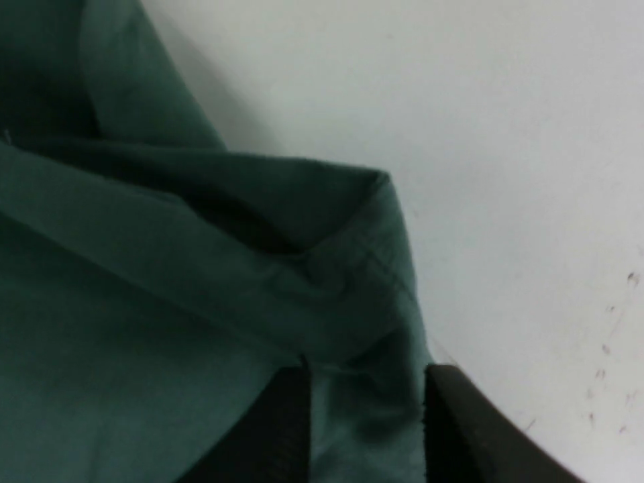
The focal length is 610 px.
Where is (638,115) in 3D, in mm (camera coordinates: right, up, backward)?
(100, 40, -189)

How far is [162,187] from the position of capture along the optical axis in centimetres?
16.7

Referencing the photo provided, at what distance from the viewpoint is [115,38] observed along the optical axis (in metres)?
0.162

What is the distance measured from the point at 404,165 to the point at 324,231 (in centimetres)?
3.2

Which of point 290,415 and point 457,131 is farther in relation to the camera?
point 457,131

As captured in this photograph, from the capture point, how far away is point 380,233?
0.171m

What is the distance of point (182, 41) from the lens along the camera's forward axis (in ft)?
0.578

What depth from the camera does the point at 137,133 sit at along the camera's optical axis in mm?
165

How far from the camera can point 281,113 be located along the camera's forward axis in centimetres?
17.8

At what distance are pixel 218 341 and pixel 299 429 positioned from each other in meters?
0.076

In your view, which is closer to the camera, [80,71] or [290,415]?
[290,415]

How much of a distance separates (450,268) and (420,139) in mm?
40

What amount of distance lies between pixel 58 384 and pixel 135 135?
68mm

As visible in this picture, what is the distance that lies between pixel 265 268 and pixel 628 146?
0.393ft

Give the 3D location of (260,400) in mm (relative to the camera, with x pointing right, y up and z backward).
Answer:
(-10, -26, -100)

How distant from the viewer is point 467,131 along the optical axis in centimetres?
18.2

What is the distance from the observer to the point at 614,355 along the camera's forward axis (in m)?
0.182

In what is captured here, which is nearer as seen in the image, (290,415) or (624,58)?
(290,415)

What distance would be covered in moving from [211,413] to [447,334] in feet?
0.231

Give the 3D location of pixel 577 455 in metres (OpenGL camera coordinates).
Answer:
(0.077, -0.064, -0.179)

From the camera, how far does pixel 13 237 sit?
0.547 ft
